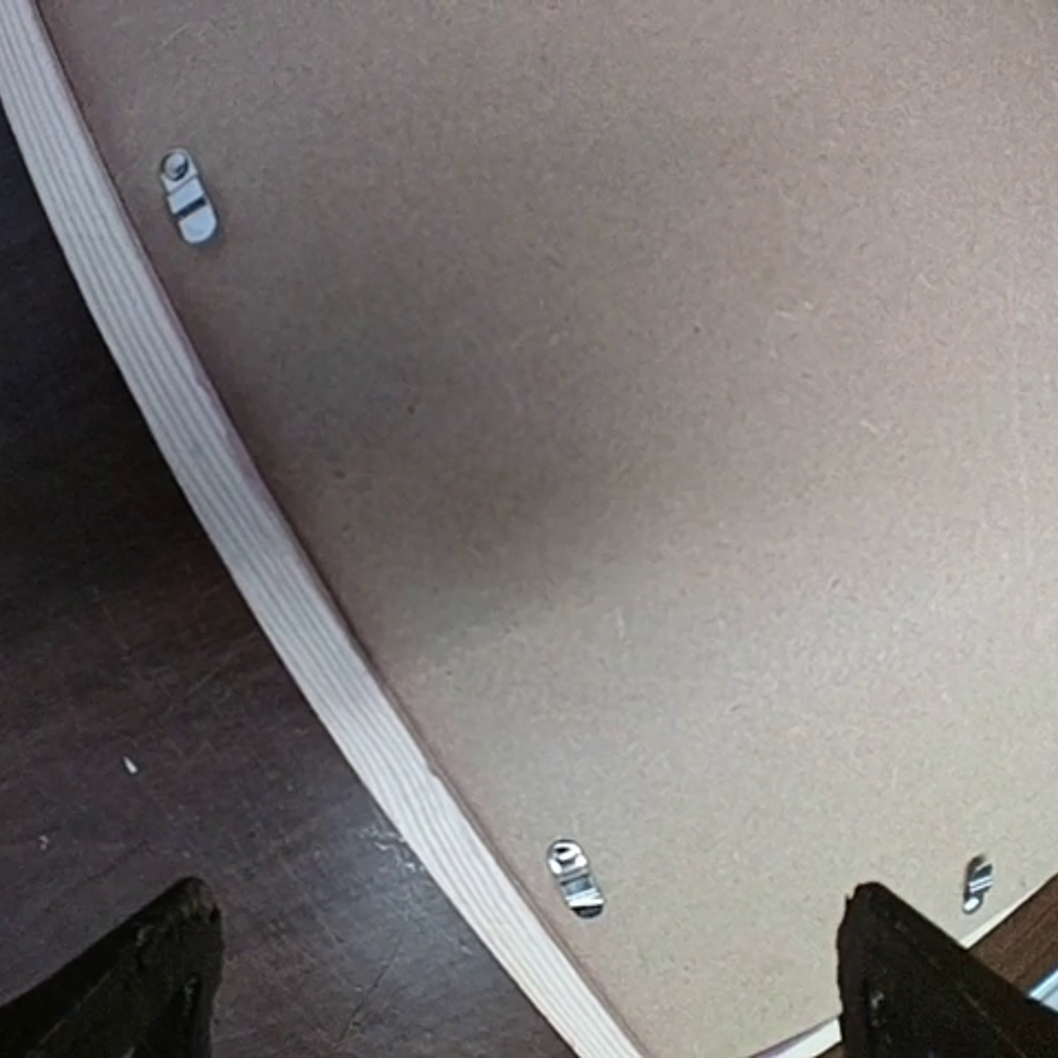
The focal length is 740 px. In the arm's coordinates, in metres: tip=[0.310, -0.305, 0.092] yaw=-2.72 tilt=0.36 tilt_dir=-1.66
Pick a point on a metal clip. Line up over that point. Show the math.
Metal clip: pixel (571, 880)
Where the gripper would land: (474, 755)
Gap right in the picture ≈ 0.023 m
Gap up in the picture ≈ -0.036 m
Picture right, in the arm's axes = (cos(yaw), sin(yaw)) = (cos(-2.72), sin(-2.72)) = (-0.912, -0.409)
Picture up, in the arm's axes = (-sin(yaw), cos(yaw)) = (0.409, -0.912)
Move = gap right * picture right + gap up * picture up = 0.023 * (-0.912, -0.409) + (-0.036) * (0.409, -0.912) = (-0.036, 0.023) m
Target = tip + move = (0.310, -0.305) + (-0.036, 0.023) = (0.274, -0.282) m
Length of the move = sqrt((-0.036)^2 + 0.023^2) = 0.043 m
Lined up before the move (within 0.02 m)? 0.043 >= 0.02, so no
